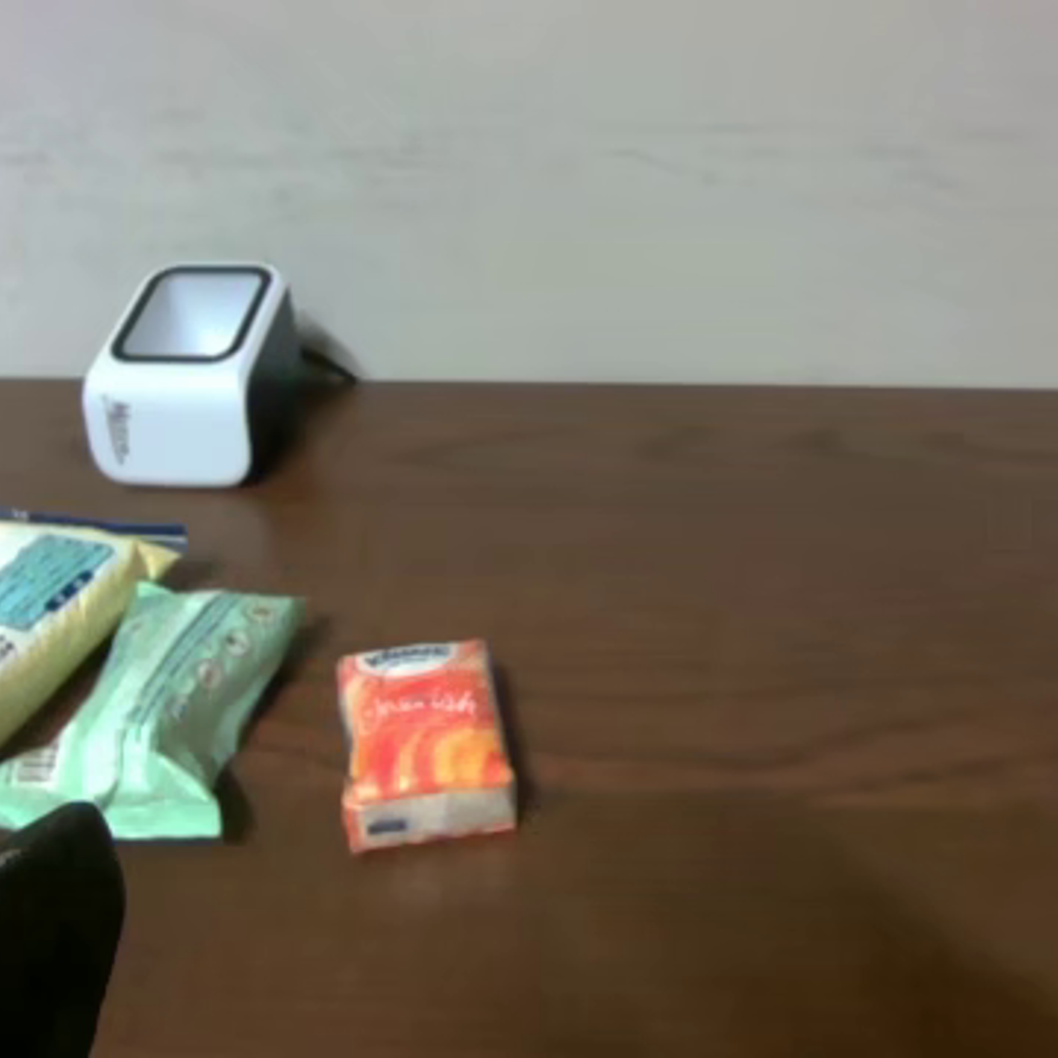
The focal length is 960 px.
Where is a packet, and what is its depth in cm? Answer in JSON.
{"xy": [427, 762], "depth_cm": 29.1}
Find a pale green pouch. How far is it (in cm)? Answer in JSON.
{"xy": [148, 745], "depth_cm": 29.2}
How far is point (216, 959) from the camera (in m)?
0.27
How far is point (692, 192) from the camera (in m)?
0.55
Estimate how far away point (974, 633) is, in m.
0.39
